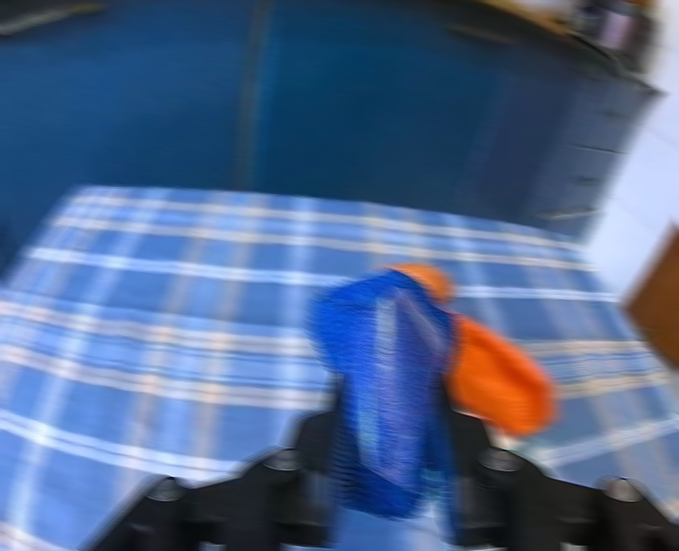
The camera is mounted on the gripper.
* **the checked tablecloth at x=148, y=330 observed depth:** 10 in
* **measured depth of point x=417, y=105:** 24 in
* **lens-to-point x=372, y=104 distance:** 23 in
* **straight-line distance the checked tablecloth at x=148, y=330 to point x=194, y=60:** 14 in
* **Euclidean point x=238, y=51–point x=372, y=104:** 9 in
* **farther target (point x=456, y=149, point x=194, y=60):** point x=456, y=149
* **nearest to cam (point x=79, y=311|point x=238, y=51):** point x=79, y=311
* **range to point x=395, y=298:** 5 in
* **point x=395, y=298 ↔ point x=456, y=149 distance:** 27 in
